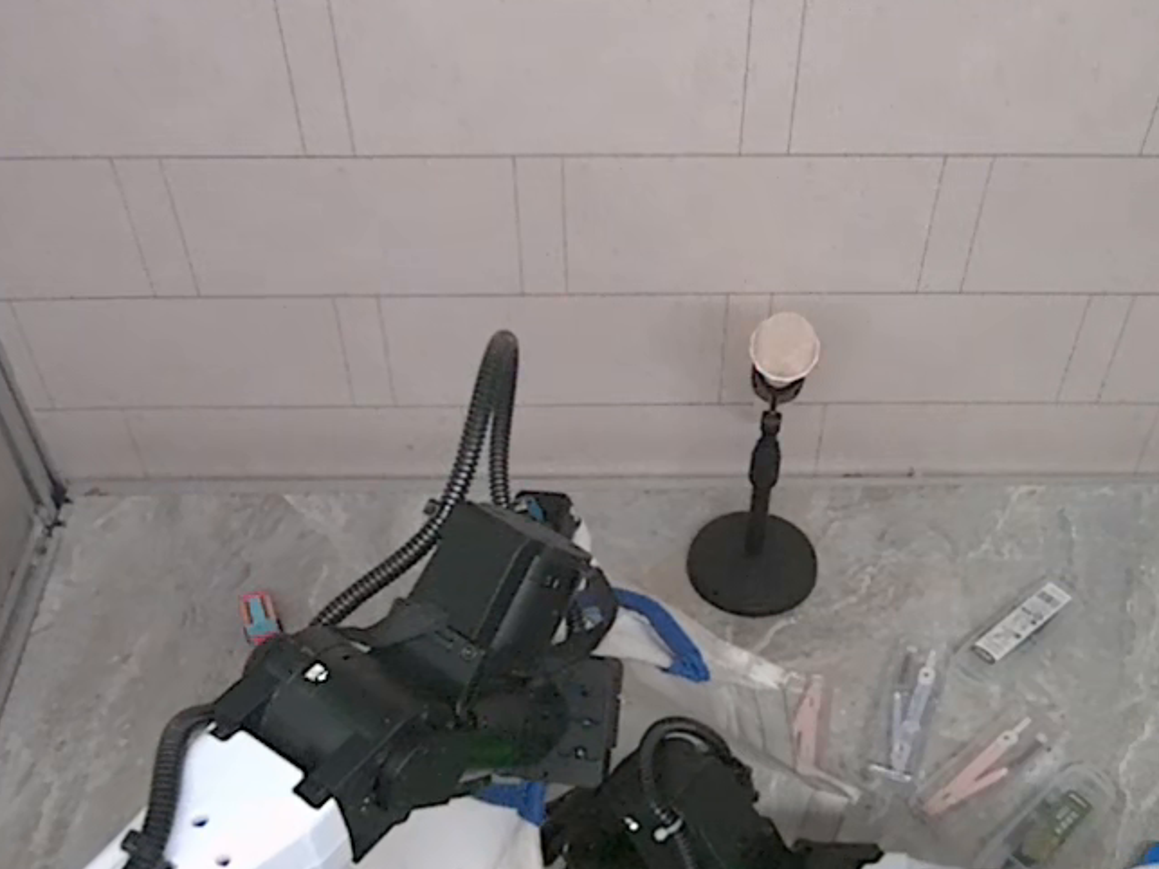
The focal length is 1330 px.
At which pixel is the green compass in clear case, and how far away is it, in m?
(1055, 826), 0.981 m
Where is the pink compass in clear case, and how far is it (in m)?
(972, 777), 1.016 m
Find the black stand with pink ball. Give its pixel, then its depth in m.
(757, 559), 1.152 m
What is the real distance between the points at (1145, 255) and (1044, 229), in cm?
8.9
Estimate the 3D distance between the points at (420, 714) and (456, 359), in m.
0.702
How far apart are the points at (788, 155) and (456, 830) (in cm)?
57.3
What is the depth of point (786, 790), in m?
0.921
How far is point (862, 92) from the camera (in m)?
0.975
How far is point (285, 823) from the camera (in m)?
0.476
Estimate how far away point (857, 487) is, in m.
1.235
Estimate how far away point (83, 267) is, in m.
1.083
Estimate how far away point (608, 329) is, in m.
1.134
